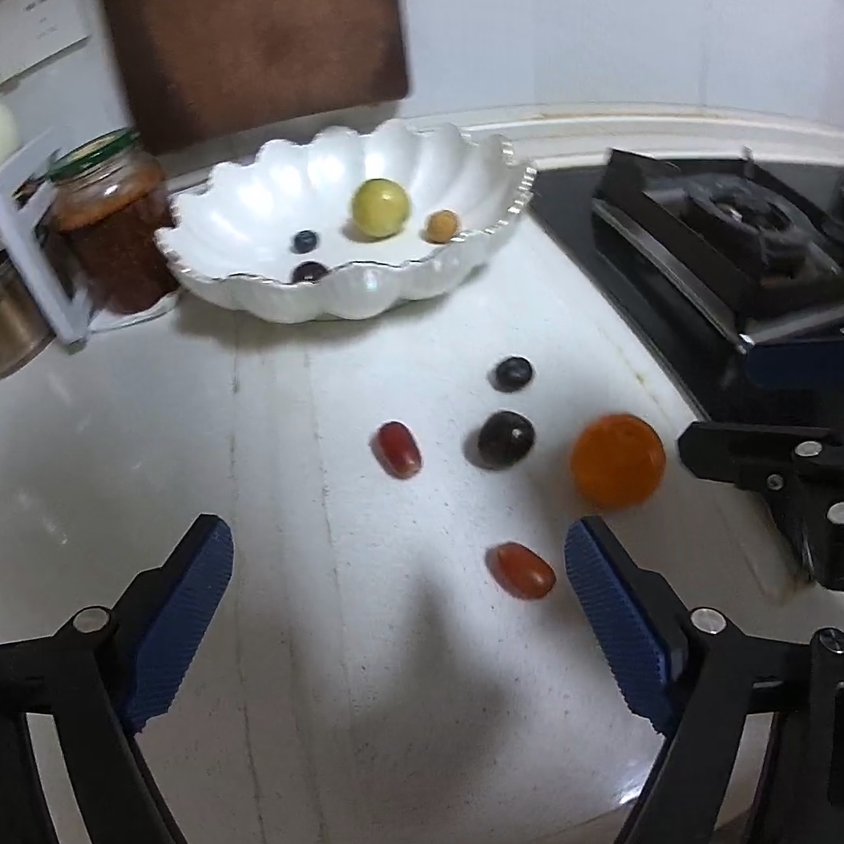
**Exchanging the green lid at <107, 145> with the yellow-green ball at <379, 207>, does the yellow-green ball at <379, 207> travel toward the image's left or right side?
(A) left
(B) right**
A

**From this camera angle, which side of the green lid at <107, 145> should you search to find the yellow-green ball at <379, 207>: right or left?
(A) left
(B) right**
B

